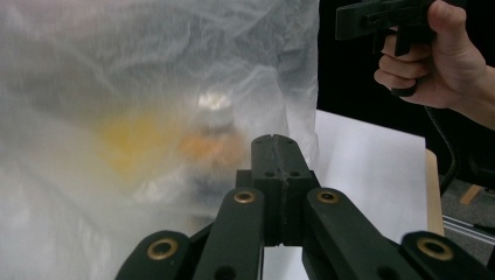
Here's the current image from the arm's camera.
camera-to-point at (377, 251) distance (millimetres): 51
depth at the point at (416, 156) (millimetres): 456
camera range to the point at (453, 47) (millimetres): 225
closer one (the point at (450, 80), the point at (295, 171)): point at (295, 171)
the point at (416, 156) / the point at (386, 222) distance (millimetres): 202
range to the point at (386, 222) (millimetres): 322
lens-to-point at (410, 171) distance (millimetres): 417
